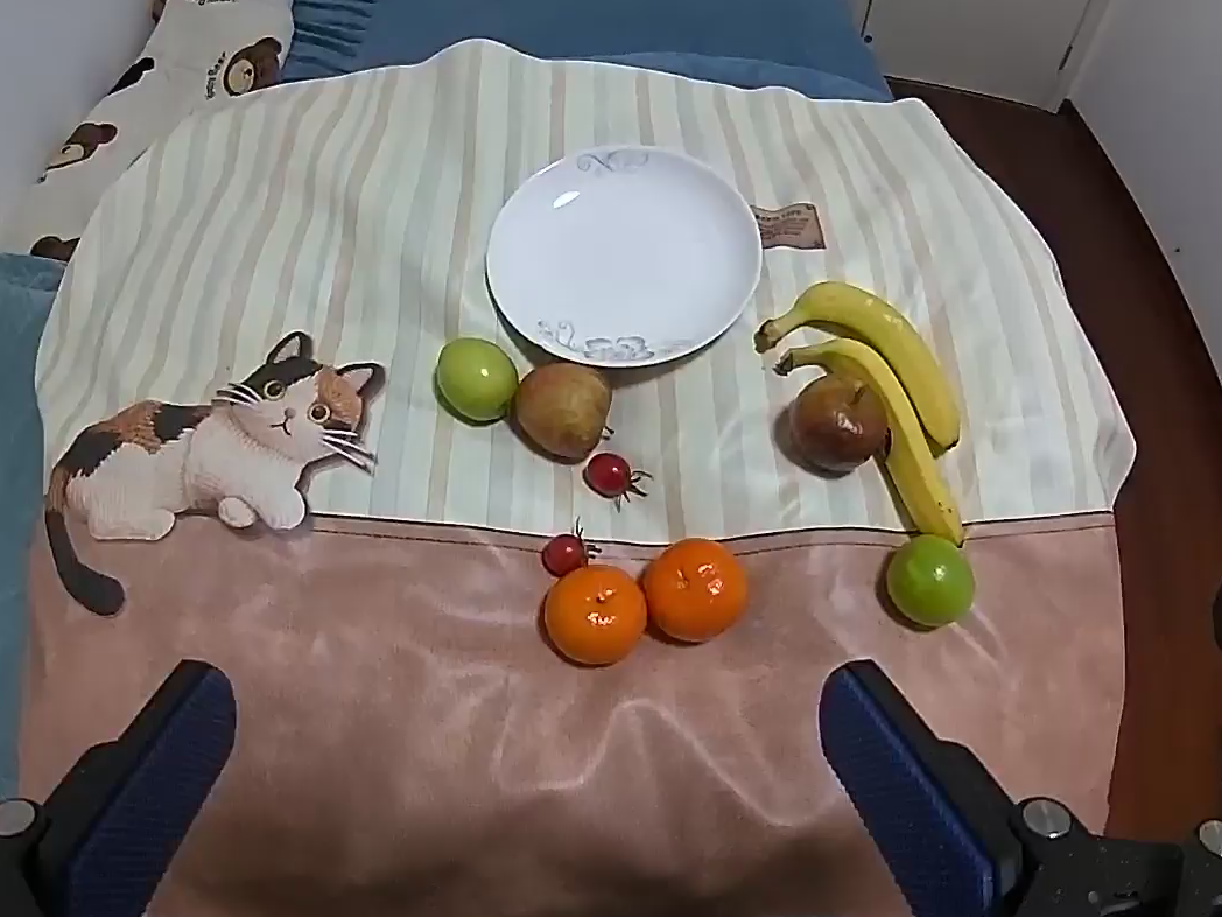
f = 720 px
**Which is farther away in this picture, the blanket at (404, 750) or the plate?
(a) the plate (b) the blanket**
(a) the plate

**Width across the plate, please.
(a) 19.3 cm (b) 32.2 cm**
(a) 19.3 cm

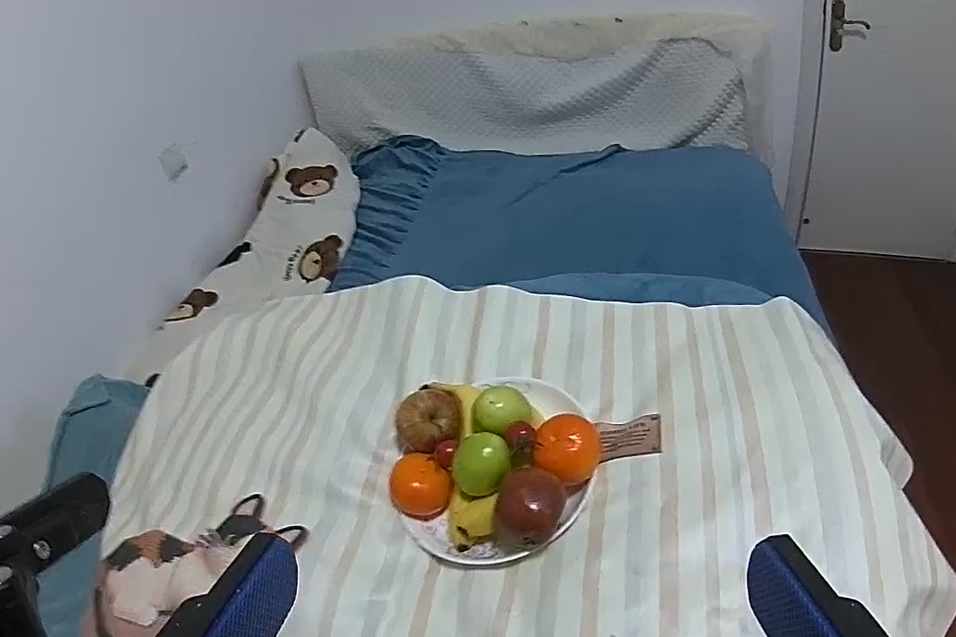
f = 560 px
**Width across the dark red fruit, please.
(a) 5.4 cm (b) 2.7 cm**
(a) 5.4 cm

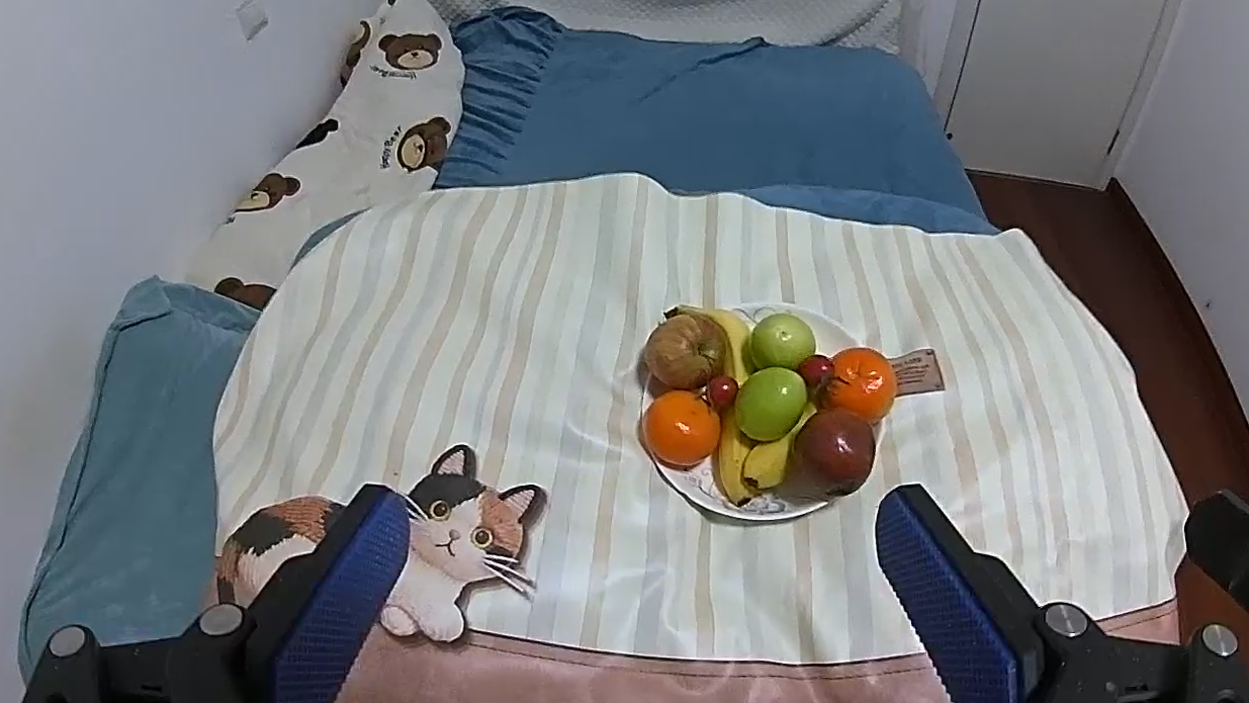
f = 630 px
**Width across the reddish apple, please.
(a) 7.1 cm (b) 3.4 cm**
(a) 7.1 cm

